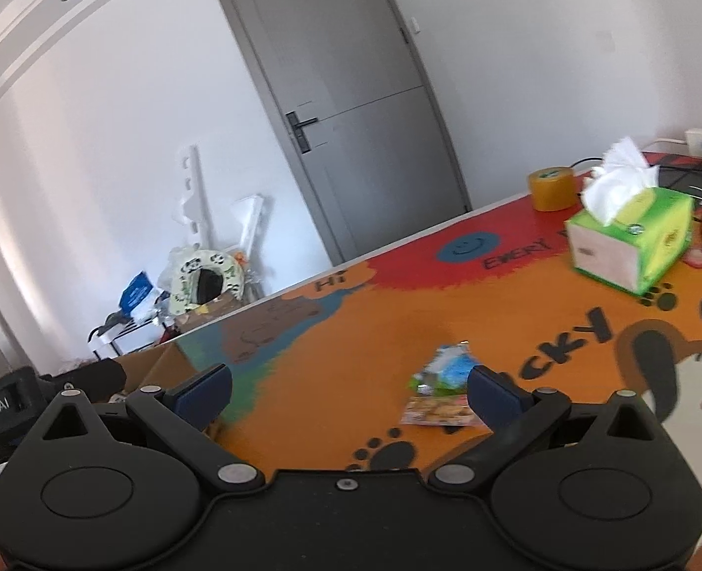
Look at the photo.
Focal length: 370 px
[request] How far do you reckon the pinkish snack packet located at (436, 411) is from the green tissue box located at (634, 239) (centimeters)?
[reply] 22.0 cm
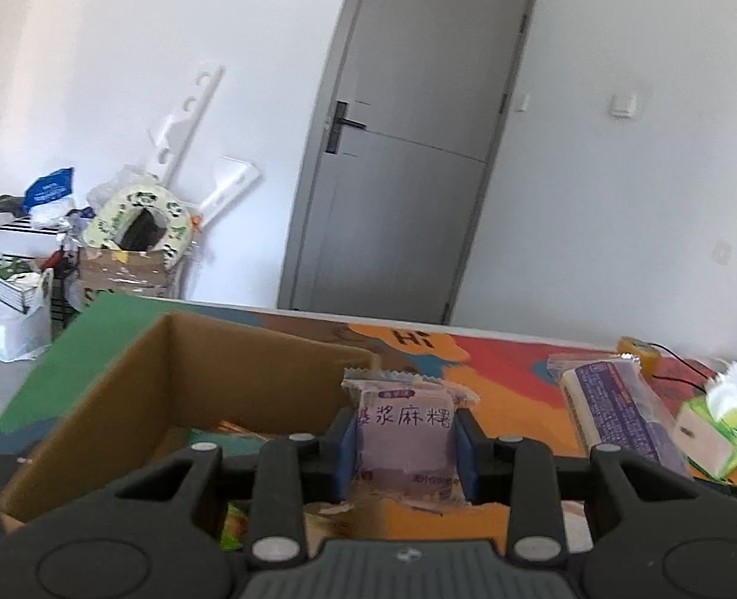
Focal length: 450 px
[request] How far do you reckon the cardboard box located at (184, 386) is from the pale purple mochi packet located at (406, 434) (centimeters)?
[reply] 22.5 cm
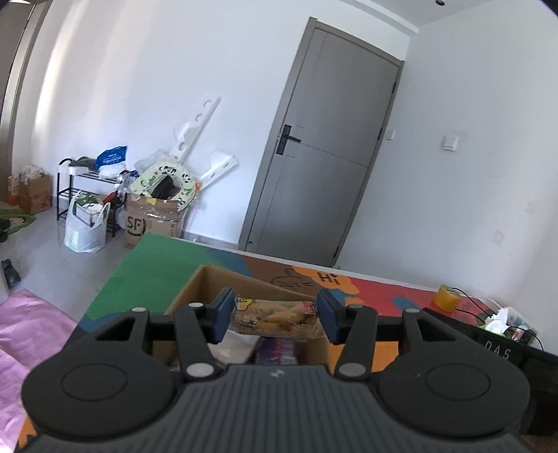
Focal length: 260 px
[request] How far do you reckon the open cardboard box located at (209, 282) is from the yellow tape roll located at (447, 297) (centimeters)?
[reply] 64.2 cm
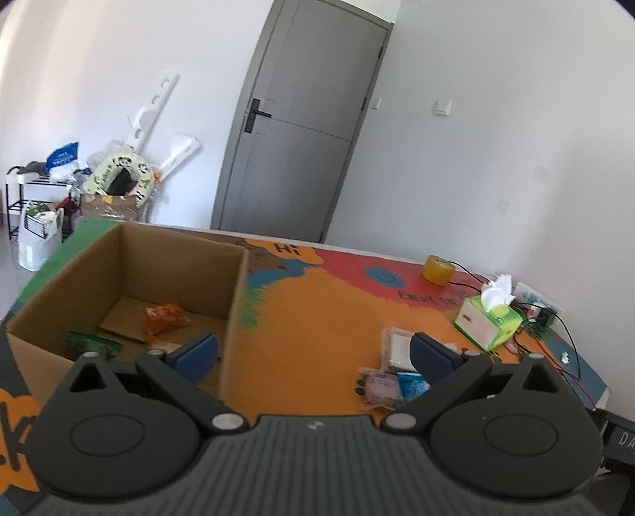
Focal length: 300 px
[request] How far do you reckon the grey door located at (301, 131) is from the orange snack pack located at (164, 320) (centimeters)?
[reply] 183.3 cm
